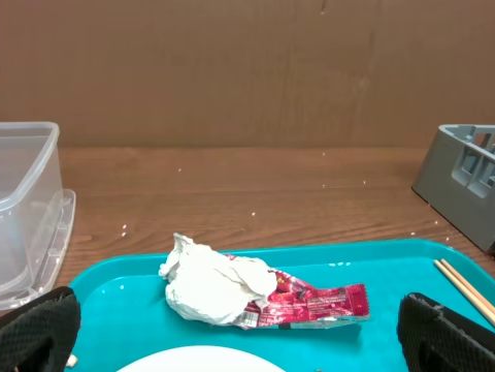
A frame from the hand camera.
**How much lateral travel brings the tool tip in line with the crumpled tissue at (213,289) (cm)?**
My estimate is 2.1 cm left.

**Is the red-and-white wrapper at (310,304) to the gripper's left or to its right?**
I'd say right.

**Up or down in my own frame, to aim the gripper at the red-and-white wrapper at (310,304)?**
Move down.

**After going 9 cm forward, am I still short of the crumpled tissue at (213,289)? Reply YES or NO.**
YES.

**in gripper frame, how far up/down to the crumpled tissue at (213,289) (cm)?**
Move 12.0 cm down.

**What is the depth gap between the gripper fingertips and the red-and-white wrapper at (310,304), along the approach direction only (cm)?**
I'd say 13.8 cm.

